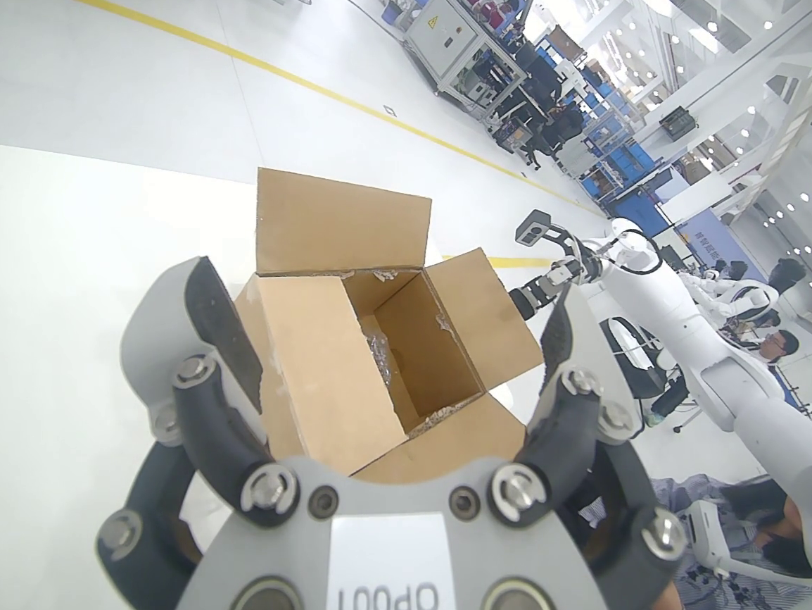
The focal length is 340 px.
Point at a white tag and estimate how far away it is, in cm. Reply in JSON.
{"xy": [392, 592], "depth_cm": 4.8}
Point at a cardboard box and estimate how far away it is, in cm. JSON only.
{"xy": [342, 272], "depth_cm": 46.8}
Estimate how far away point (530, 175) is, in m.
5.675
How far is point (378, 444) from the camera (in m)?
0.358
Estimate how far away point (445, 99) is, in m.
4.793
